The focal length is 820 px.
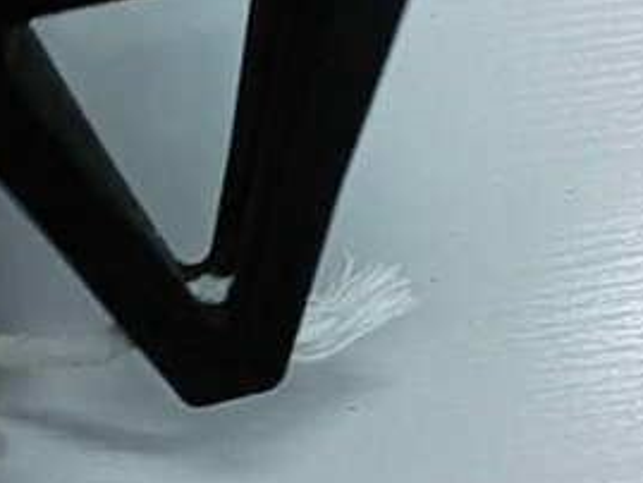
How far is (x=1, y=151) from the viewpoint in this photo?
0.09 meters

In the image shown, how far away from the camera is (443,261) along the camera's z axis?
0.625 feet

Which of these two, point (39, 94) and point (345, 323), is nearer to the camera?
point (39, 94)

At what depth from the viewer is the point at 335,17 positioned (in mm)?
89

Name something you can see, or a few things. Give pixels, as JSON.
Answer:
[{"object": "white cord", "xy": [49, 345]}]

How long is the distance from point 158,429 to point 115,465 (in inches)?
0.59

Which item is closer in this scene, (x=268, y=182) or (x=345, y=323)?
(x=268, y=182)

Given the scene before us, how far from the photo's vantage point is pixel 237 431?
0.627 feet

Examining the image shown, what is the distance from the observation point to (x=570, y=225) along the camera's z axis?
0.18m

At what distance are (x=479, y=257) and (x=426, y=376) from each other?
0.03 m

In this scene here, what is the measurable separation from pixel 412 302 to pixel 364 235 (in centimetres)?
2.0

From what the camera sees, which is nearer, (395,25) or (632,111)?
(395,25)

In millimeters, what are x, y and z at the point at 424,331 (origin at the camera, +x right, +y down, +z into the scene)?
(24, 21, 187)

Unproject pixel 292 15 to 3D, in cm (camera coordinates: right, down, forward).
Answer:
(-0.3, -2.5, 8.9)

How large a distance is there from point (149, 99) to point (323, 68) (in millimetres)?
139

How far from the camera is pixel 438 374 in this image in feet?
0.60

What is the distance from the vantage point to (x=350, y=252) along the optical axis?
196mm

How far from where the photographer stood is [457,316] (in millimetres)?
186
